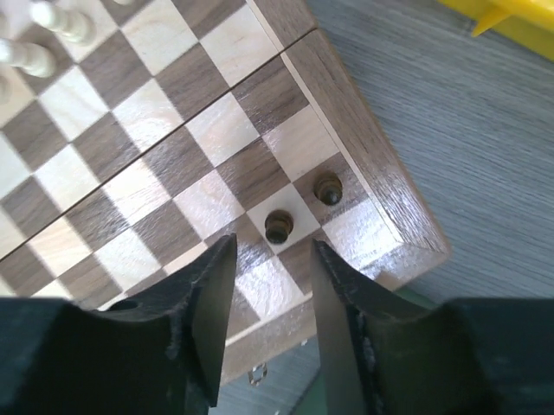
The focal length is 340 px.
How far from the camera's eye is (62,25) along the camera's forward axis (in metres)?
0.16

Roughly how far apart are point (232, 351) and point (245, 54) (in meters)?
0.17

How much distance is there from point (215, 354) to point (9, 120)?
18.1 cm

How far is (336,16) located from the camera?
0.19 m

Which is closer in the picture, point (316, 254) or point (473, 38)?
point (316, 254)

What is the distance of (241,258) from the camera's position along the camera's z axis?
19.4 cm

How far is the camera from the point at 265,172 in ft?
0.60

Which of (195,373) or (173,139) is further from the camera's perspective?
(173,139)

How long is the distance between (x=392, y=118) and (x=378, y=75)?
2.5 cm

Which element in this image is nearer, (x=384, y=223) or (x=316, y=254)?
(x=316, y=254)

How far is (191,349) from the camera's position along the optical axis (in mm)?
75

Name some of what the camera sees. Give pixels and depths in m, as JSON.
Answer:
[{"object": "chessboard", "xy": [174, 130], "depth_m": 0.182}]

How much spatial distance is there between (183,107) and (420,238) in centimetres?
14.6

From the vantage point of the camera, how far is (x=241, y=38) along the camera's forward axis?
17.0 centimetres

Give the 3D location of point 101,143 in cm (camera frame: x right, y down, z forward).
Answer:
(-9.8, -3.5, 18.6)

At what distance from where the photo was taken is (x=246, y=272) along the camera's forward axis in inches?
7.72

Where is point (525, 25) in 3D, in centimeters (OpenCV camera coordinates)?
(12.0, -8.8, 16.3)

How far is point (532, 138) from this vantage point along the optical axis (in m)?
0.19
